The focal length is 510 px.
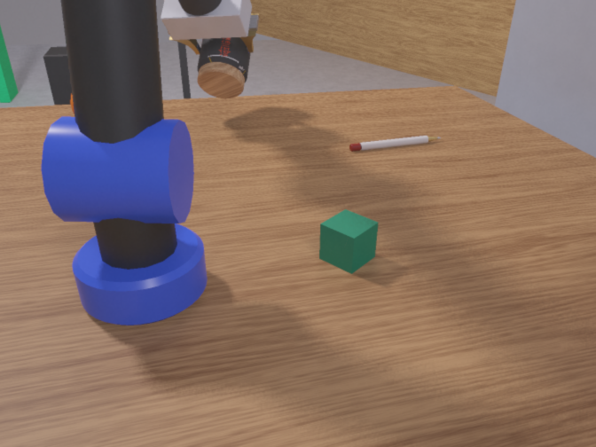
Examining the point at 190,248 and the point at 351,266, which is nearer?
the point at 190,248

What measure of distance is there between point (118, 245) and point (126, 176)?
53 millimetres

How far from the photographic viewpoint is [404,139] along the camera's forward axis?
24.55 inches

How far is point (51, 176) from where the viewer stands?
29.5 cm

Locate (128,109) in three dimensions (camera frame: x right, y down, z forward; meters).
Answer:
(-0.096, -0.065, 0.293)

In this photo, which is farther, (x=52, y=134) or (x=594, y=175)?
(x=594, y=175)

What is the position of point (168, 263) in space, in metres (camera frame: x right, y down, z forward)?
(-0.085, 0.027, 0.339)

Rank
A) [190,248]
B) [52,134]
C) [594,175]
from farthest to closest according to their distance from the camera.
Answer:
[594,175] > [190,248] > [52,134]

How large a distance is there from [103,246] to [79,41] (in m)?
0.12

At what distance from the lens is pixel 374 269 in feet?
1.29

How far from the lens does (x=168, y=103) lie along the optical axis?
2.526 feet

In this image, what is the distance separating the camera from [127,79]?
28.8 cm

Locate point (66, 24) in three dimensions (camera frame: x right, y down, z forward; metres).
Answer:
(-0.128, -0.110, 0.286)

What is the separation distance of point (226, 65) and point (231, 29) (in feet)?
0.16

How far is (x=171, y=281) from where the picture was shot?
0.33m

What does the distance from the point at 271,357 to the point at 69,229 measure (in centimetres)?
23.7

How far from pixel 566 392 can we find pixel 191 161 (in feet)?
0.91

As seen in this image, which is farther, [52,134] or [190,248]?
[190,248]

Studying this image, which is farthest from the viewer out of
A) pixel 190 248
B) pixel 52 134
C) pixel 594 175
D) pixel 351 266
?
pixel 594 175

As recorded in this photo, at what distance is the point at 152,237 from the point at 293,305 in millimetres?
106

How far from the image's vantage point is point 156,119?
0.31 metres

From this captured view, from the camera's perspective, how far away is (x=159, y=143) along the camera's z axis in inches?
11.65

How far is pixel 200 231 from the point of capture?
444 mm
